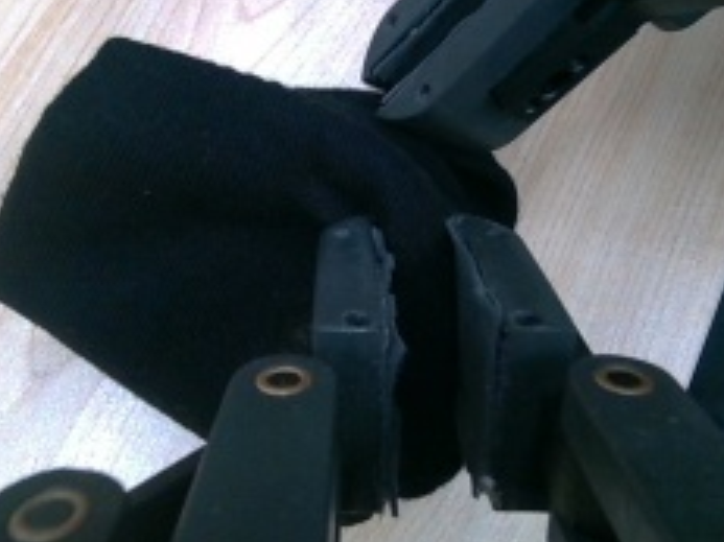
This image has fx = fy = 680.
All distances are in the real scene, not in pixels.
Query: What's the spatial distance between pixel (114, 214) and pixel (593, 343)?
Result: 11.3 centimetres
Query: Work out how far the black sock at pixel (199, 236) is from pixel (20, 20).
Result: 10.8 centimetres
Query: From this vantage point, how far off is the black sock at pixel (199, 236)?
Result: 9.4 centimetres
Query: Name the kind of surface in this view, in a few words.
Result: A light, wood-grain surface
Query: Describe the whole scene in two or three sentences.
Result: A piece of dark fabric lies on a pale wood-grain surface. The two worn jaws of a dark gripper reach in from the bottom of the photo on either side of part of the fabric. Another dark mechanical gripper comes in from the top right and touches or nearly touches the fabric.
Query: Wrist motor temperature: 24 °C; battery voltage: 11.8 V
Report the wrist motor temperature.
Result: The wrist motor temperature is 24 °C.
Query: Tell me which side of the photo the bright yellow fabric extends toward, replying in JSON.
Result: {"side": "left", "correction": "The fabric is black, not bright yellow."}
